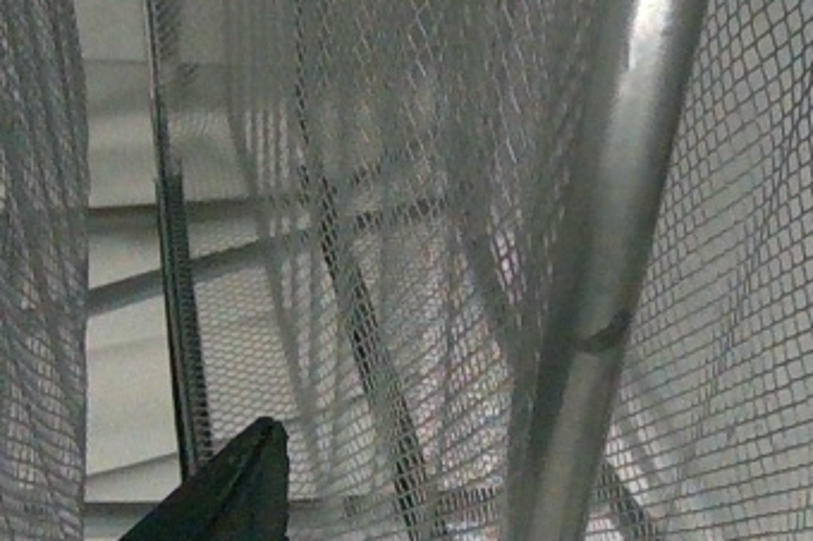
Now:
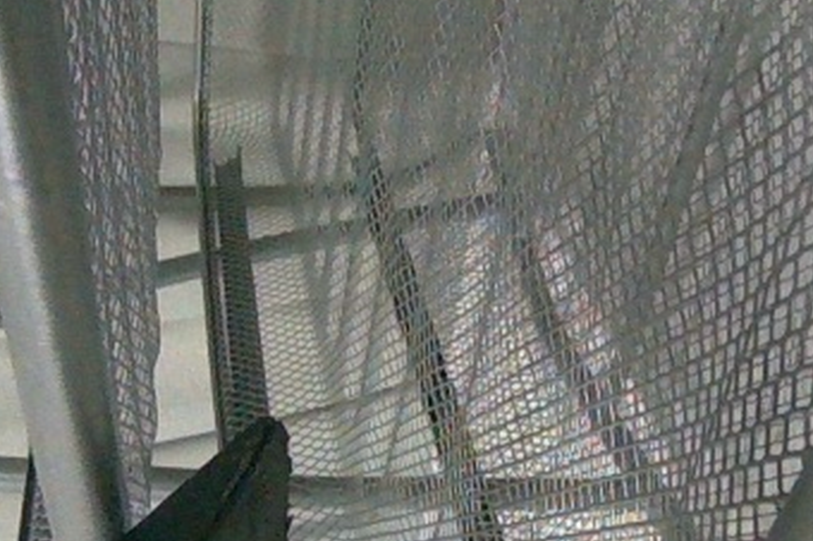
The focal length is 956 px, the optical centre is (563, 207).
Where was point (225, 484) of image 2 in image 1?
on the gripper
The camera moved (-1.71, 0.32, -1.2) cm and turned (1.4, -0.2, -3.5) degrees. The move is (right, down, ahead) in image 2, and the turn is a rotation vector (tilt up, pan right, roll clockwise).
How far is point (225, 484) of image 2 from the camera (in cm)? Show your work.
Match in image 1: it moves with the camera, so can't triangulate
Estimated depth ≈ 8.6 cm
